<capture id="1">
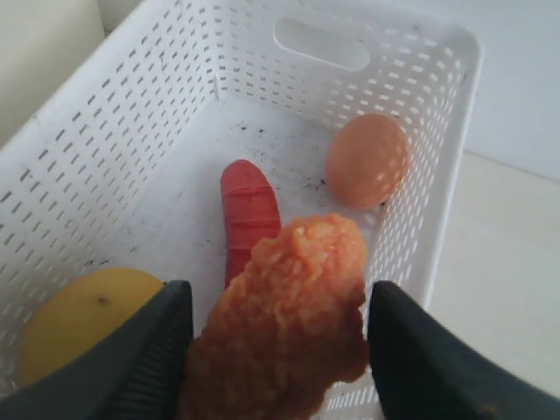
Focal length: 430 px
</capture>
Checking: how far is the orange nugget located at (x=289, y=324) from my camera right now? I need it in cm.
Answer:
9 cm.
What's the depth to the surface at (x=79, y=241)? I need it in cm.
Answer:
20 cm.
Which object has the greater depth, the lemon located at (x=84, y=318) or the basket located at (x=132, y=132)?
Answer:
The basket.
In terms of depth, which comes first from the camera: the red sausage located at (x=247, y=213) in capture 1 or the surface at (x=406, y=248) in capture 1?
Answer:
The surface at (x=406, y=248) in capture 1.
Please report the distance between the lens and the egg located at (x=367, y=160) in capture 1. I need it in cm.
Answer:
21 cm.
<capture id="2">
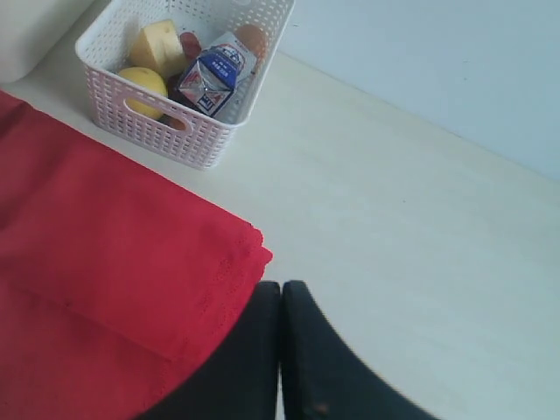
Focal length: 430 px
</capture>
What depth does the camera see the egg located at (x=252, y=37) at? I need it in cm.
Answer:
48 cm.
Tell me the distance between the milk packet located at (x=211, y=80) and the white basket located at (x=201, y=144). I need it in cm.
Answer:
6 cm.
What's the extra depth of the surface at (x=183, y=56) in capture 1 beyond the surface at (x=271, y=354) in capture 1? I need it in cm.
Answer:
14 cm.
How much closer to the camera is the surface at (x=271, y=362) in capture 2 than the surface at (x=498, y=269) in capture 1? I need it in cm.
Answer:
15 cm.
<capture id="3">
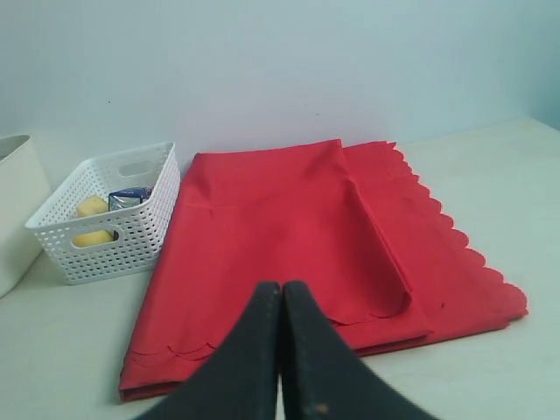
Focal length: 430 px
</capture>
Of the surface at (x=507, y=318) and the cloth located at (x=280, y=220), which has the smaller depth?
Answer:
The surface at (x=507, y=318).
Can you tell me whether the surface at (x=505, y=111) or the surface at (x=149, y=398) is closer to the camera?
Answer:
The surface at (x=149, y=398).
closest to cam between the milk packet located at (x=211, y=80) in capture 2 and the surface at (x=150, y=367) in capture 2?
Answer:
The surface at (x=150, y=367) in capture 2.
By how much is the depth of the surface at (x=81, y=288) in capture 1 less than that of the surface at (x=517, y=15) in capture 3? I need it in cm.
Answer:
45 cm.
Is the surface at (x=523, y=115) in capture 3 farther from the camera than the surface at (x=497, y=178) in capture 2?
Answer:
Yep.
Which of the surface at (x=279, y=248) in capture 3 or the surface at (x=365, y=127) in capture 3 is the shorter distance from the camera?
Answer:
The surface at (x=279, y=248) in capture 3.
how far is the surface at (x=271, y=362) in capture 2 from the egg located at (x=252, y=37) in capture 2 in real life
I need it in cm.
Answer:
45 cm.
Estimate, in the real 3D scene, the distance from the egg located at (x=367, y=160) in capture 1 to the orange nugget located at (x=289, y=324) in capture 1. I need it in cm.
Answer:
14 cm.
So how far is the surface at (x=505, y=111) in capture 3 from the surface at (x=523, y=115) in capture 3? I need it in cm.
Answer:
3 cm.
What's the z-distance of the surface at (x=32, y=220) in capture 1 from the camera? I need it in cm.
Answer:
16 cm.
